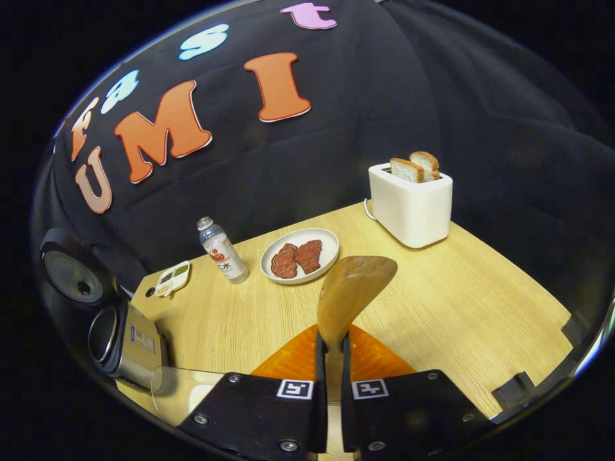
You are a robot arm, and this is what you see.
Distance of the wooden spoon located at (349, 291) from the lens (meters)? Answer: About 0.093 m from the camera.
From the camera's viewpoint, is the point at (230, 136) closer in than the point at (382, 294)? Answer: No
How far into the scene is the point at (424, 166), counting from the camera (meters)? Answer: Roughly 0.339 m.
